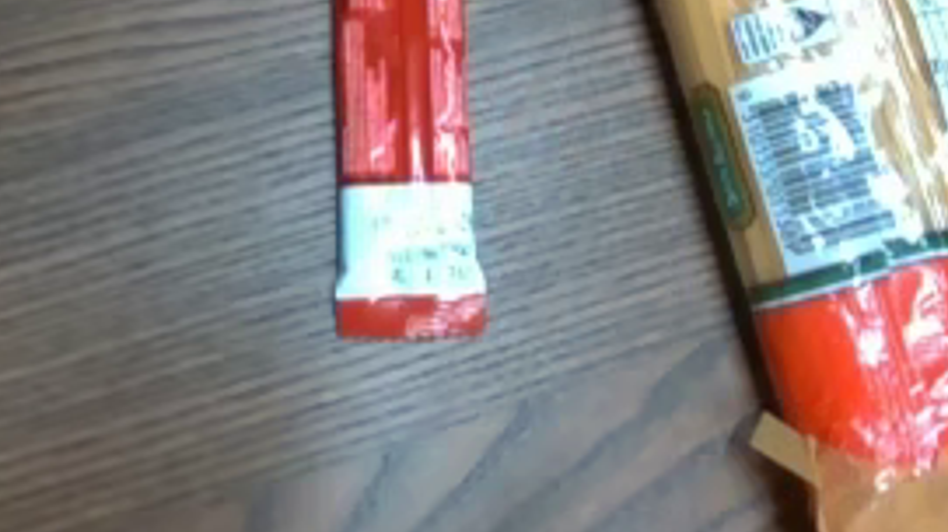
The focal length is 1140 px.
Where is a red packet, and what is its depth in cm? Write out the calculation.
Location: (414, 285)
Opposite edges: (338, 4), (461, 0)
Size in pixels = √((461 - 338)² + (4 - 0)²) = 123 px
Actual size ≈ 2.8 cm
Distance = focal length × actual size / size in pixels = 1140 × 2.8 / 123 = 26.0 cm
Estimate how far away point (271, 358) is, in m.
0.250
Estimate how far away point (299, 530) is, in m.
0.247
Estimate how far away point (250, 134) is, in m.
0.255
